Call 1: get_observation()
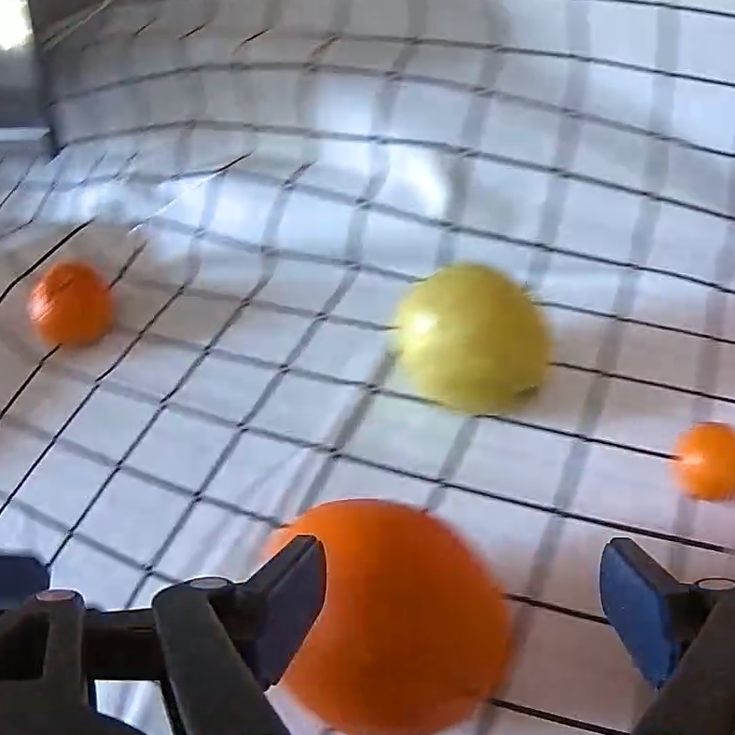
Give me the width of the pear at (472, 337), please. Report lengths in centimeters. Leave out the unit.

6.3

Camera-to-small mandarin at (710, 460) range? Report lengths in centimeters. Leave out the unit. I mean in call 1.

24.5

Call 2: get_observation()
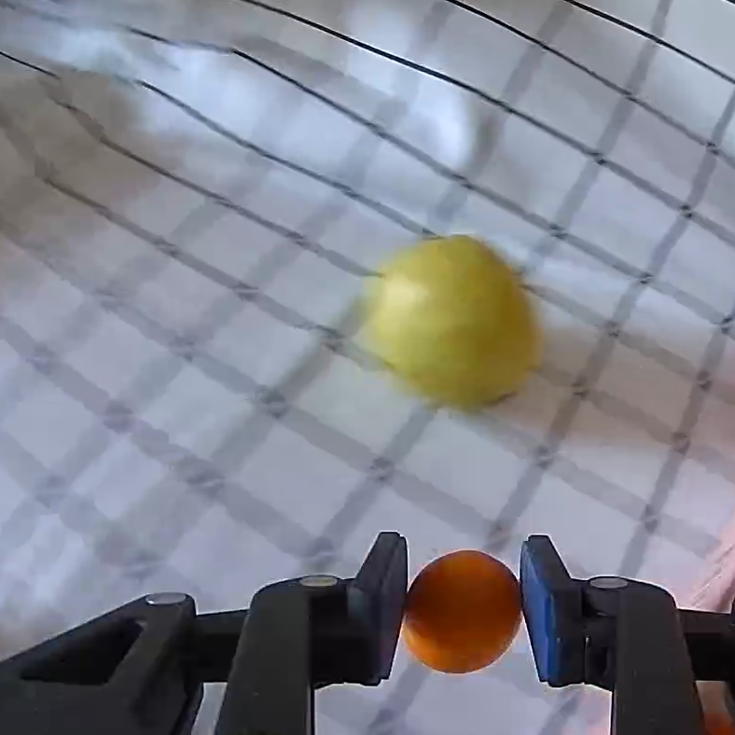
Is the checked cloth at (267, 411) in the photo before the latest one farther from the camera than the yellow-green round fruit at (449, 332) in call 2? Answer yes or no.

yes

